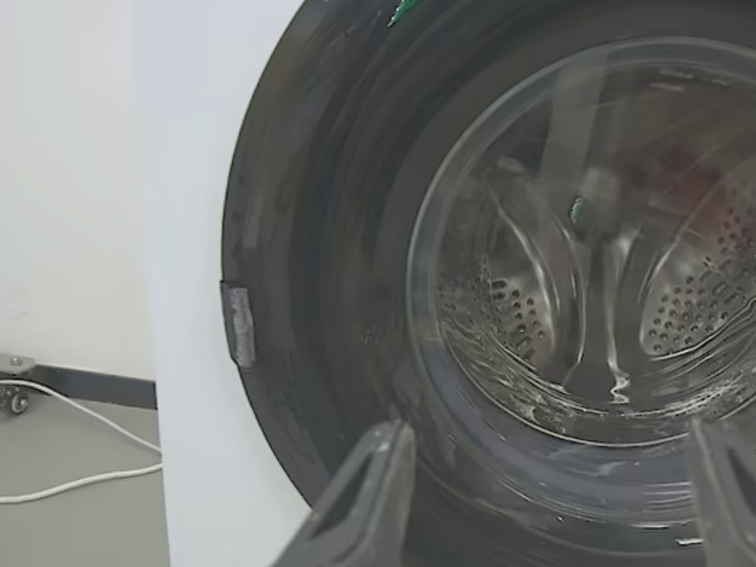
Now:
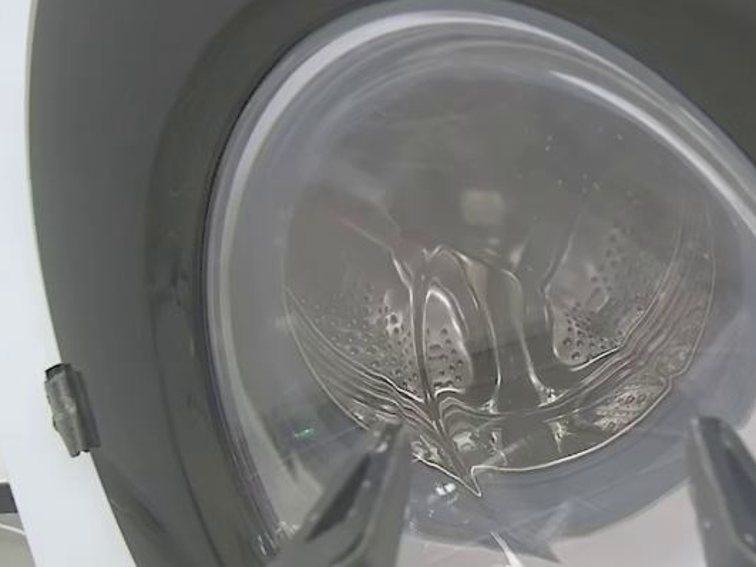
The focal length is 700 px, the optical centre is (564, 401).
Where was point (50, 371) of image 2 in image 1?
[226, 284]
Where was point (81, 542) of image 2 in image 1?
[208, 441]
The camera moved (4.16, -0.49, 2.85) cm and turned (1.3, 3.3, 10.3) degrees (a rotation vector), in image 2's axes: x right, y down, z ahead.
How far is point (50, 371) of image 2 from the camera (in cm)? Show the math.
In image 1: (226, 284)
Lens distortion: too large to triangulate
Estimated depth: about 35.8 cm
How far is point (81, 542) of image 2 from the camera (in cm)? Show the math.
In image 1: (208, 441)
Lens distortion: too large to triangulate
Estimated depth: about 42.6 cm
